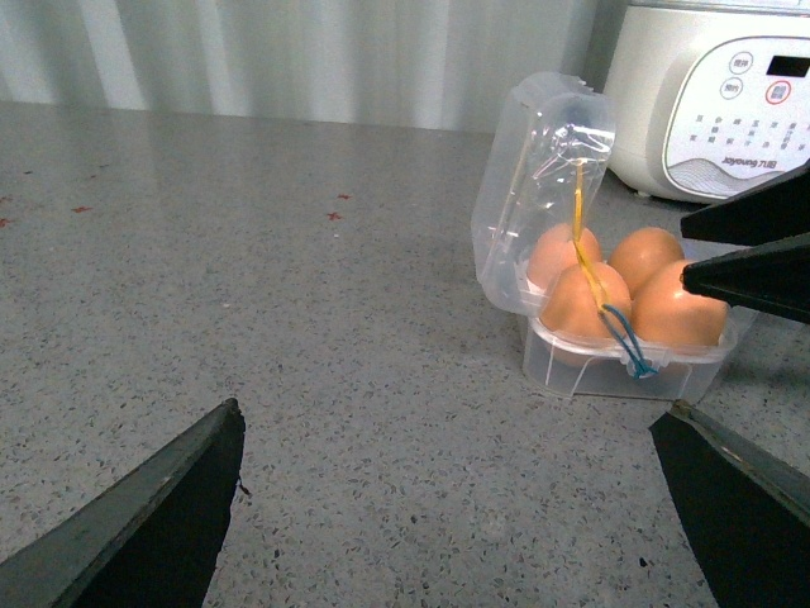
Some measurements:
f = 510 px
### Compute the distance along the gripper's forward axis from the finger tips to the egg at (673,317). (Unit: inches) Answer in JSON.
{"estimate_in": 5.0}

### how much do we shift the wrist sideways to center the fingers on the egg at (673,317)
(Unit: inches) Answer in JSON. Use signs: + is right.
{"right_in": 4.7}

